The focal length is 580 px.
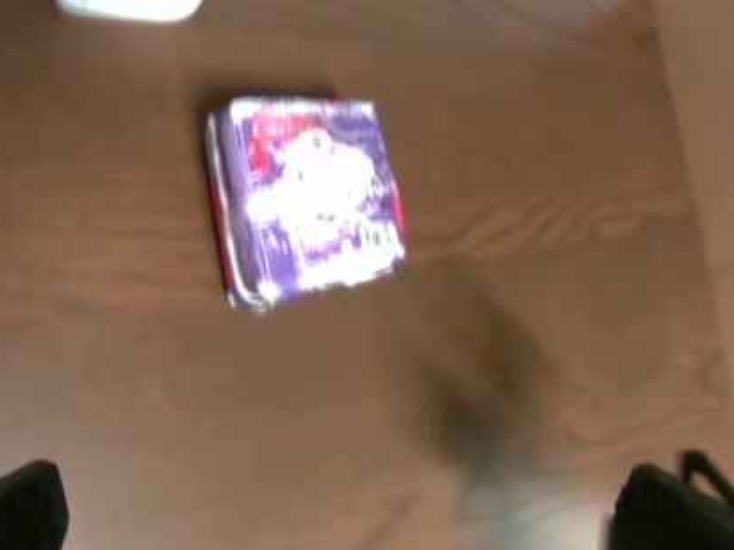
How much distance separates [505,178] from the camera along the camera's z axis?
0.587 meters

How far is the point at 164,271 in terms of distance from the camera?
0.359 m

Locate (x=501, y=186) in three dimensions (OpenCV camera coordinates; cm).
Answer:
(13.2, -8.8, 58.1)

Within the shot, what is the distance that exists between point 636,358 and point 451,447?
0.323m

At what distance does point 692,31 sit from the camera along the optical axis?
32.62 inches

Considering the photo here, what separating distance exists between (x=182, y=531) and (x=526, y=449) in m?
0.333

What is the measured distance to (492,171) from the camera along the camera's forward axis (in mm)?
575

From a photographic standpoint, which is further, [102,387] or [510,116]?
[510,116]

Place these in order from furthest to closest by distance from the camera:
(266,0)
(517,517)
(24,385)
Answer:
(517,517), (266,0), (24,385)

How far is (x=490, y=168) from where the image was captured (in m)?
0.575

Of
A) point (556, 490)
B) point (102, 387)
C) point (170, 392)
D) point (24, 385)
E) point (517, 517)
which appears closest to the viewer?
point (24, 385)

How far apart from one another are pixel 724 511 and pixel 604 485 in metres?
0.611

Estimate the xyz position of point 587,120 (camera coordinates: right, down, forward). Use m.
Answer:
(0.259, -0.183, 0.702)

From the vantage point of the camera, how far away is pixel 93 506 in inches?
12.30

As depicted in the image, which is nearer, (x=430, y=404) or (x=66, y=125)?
(x=66, y=125)

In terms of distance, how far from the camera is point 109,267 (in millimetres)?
338

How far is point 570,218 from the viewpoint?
0.650 m

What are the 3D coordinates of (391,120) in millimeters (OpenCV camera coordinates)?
(20, -132, 500)

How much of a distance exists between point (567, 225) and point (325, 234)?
37.2 centimetres

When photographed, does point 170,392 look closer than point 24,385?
No

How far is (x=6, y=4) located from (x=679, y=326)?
0.791 metres

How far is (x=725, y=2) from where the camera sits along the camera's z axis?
0.795 metres

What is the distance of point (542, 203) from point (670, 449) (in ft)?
1.166
